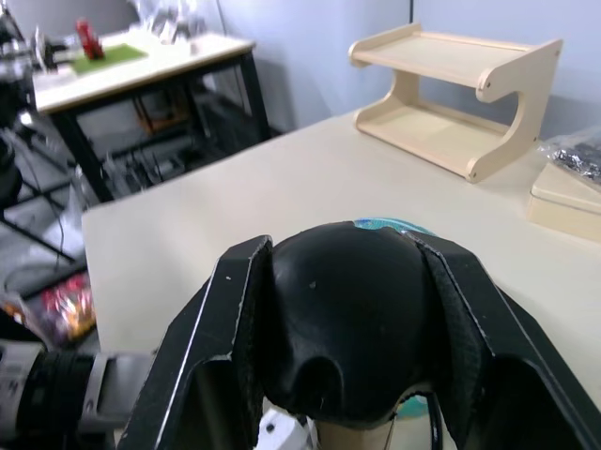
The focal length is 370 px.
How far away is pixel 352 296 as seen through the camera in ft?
0.23

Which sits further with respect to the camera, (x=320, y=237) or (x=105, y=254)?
(x=105, y=254)

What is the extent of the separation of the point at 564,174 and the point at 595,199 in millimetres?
58

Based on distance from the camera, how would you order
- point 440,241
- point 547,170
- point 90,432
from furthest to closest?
point 547,170 > point 90,432 > point 440,241

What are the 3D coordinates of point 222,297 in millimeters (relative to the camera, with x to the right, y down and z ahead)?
(-14, 14, 67)

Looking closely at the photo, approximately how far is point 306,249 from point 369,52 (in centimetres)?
75.3

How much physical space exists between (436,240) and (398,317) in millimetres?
26

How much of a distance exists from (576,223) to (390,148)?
357 millimetres

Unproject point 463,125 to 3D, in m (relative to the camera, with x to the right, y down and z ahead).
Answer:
(0.337, -0.196, 0.750)

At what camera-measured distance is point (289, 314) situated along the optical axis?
70 millimetres

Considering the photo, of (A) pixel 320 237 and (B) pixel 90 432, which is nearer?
(A) pixel 320 237

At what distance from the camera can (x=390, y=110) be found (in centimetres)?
84.5

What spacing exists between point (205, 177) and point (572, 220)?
0.65 metres

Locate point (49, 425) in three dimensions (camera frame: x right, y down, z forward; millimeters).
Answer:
(-193, 159, 280)

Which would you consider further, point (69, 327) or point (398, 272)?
point (69, 327)

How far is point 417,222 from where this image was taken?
0.56 meters

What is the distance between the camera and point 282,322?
70mm

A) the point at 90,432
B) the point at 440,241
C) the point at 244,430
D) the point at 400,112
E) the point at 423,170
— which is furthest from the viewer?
the point at 400,112

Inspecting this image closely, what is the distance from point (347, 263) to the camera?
2.91 inches

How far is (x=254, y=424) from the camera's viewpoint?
0.06 metres

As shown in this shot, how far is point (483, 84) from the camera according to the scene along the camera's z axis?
52.6cm

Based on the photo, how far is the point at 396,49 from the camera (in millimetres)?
722

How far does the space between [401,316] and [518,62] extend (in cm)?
62.0
